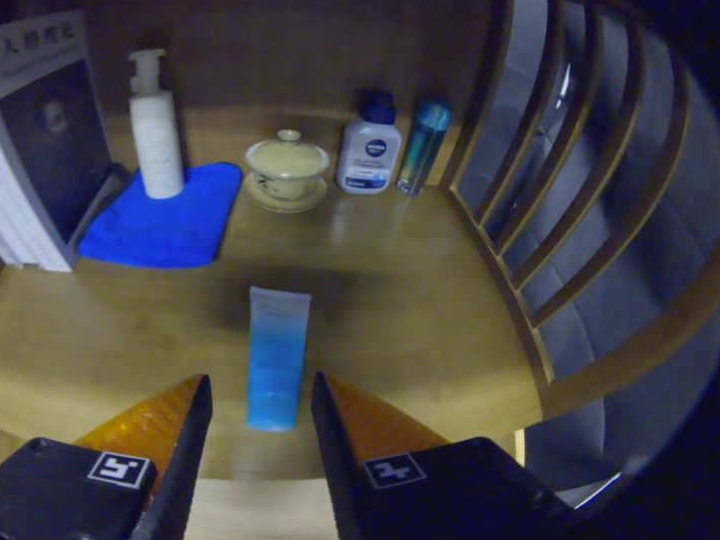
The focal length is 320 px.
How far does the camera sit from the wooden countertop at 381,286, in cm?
roughly 27.1 centimeters

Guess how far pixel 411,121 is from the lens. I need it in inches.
roughly 12.9 inches

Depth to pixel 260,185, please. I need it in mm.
roughly 294 millimeters

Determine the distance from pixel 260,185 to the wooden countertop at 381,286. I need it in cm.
roughly 16.0 centimeters

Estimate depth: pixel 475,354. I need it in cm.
roughly 24.8 centimeters

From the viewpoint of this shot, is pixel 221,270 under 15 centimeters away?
no

